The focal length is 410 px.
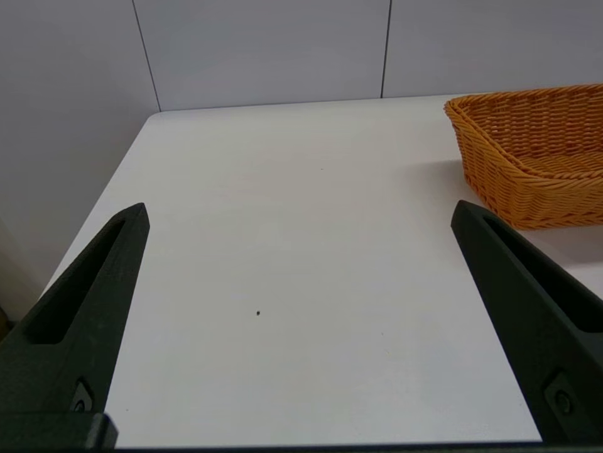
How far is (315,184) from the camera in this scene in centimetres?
51.8

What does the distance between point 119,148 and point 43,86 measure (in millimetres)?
152

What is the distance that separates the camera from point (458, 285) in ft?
1.276

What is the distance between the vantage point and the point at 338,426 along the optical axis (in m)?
0.286

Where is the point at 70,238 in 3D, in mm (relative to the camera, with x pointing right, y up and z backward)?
(-505, -27, -851)

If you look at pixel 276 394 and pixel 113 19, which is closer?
pixel 276 394

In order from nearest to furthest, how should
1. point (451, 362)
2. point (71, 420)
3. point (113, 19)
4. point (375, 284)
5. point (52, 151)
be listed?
point (71, 420) < point (451, 362) < point (375, 284) < point (113, 19) < point (52, 151)

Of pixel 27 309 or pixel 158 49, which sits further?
pixel 27 309

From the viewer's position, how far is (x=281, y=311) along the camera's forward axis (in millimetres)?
364

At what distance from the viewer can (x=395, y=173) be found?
1.760ft

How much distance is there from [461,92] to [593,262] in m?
0.413

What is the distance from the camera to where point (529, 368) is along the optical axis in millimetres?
89

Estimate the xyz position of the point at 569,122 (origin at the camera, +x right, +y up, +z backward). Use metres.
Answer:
(0.339, 0.132, -0.534)

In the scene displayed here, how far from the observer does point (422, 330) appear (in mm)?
350

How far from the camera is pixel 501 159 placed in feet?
1.325

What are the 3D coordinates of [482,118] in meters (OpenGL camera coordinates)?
(0.223, 0.133, -0.515)

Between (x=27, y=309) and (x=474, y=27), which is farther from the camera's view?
(x=27, y=309)

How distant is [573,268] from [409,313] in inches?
6.88

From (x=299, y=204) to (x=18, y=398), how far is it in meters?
0.430

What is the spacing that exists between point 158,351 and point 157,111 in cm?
49.3

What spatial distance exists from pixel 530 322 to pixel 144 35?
2.243 feet

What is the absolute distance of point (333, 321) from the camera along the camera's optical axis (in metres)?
0.357

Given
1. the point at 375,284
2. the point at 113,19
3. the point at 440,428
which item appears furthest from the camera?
the point at 113,19
